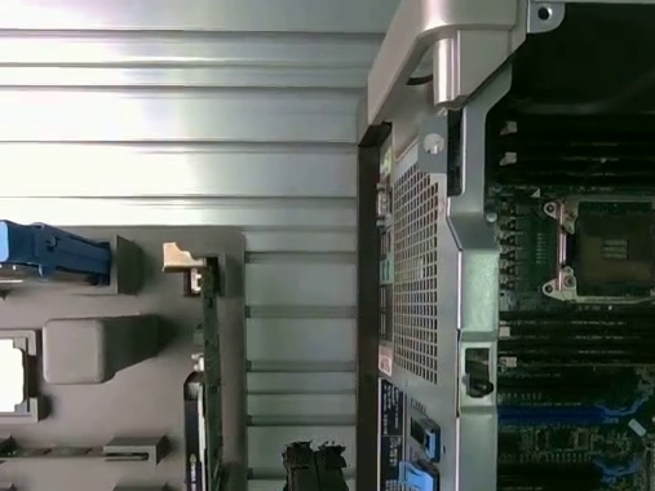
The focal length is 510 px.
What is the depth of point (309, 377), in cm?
36.9
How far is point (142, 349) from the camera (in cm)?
31.2
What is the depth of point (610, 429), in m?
0.36
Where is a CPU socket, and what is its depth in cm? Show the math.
Pixel: (615, 242)
Endpoints: (612, 197), (612, 302)
Size in the image = 302 - 197 = 105 px
Physical size: about 7.4 cm
Depth = focal length * physical size / size in the image = 510 * 7.4 / 105 = 35.9 cm
